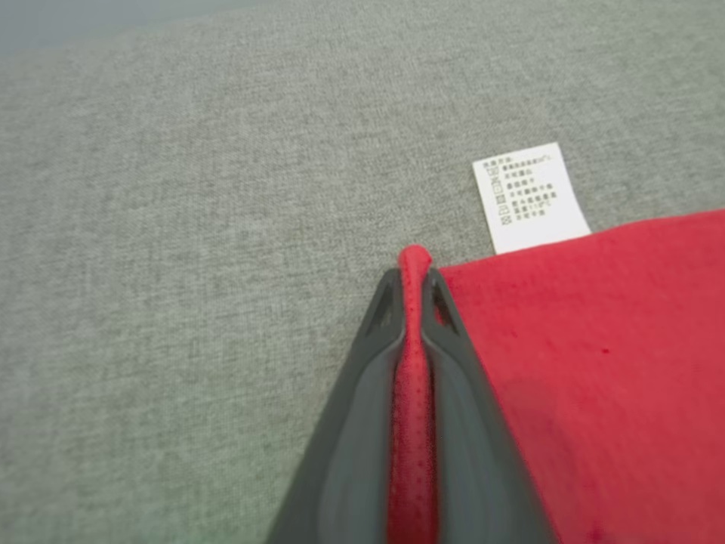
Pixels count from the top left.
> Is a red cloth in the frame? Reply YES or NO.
YES
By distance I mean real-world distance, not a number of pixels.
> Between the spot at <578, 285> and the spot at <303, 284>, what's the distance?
68 mm
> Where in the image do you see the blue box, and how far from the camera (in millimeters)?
can't see any blue box
